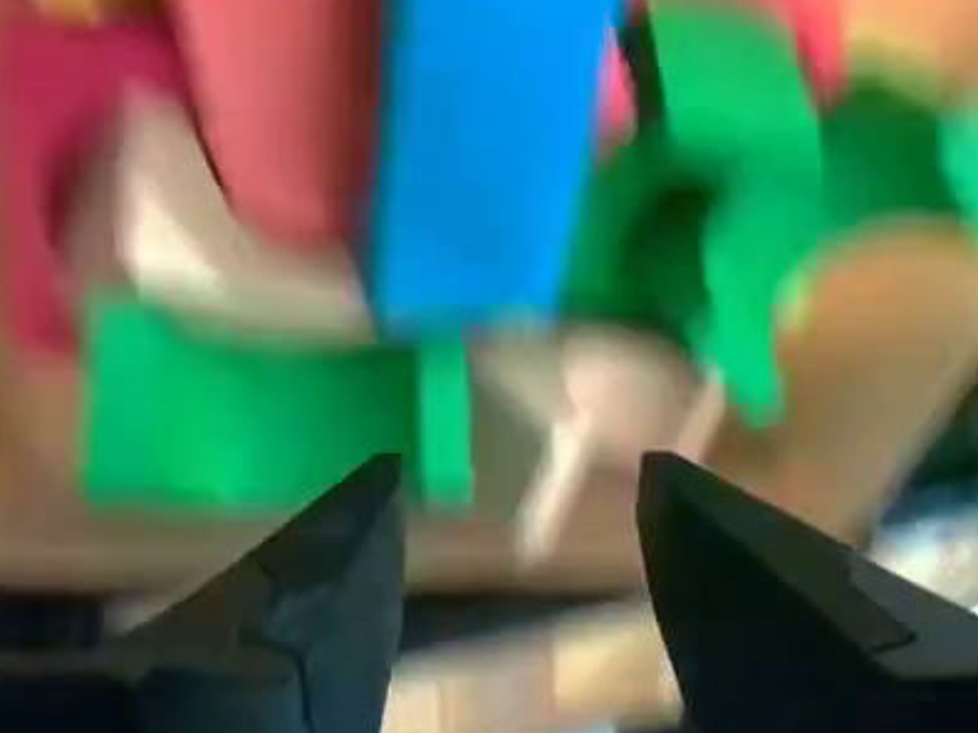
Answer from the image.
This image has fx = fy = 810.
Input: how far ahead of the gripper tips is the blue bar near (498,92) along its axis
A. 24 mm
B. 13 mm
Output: B
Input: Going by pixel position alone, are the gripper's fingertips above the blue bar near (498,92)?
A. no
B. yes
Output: A
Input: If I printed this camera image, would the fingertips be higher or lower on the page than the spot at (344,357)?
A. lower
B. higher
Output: A
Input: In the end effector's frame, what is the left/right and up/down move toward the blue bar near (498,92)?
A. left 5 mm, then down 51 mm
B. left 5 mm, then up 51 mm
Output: B
